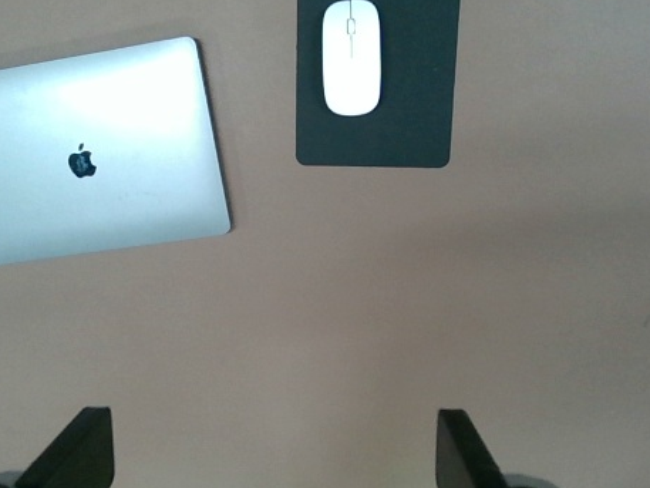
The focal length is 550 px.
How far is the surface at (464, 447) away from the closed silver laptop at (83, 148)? Approximately 57.0 cm
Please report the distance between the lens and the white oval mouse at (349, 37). Approximately 54.1 cm
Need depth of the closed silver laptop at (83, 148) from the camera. Approximately 59.2 cm
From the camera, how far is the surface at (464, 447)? Approximately 12.9 cm
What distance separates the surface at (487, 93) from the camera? Approximately 57.2 cm
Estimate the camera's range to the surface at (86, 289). Approximately 64.2 cm
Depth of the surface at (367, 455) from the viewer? Approximately 68.9 cm
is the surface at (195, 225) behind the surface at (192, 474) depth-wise Nope
